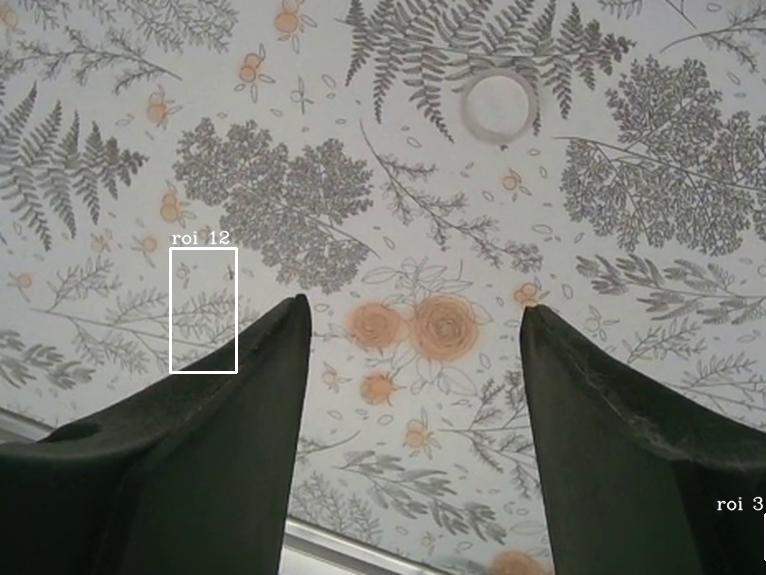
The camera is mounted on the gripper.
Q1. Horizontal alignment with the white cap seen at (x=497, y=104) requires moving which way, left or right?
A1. right

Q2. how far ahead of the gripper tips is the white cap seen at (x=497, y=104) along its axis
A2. 205 mm

